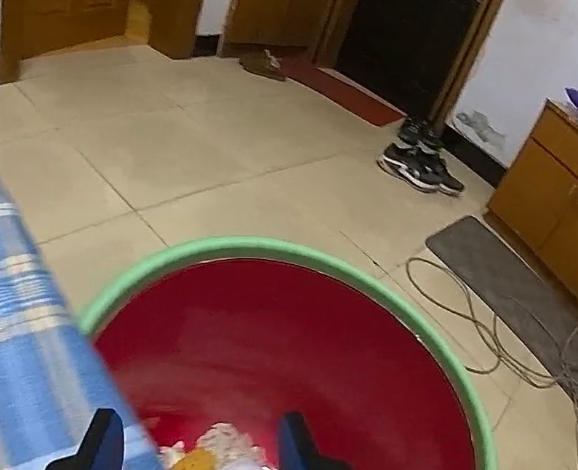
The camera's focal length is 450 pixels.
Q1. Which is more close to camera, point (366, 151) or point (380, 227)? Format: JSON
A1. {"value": "point (380, 227)"}

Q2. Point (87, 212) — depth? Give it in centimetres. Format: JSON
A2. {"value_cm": 105}

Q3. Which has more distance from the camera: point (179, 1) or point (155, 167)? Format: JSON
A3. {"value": "point (179, 1)"}

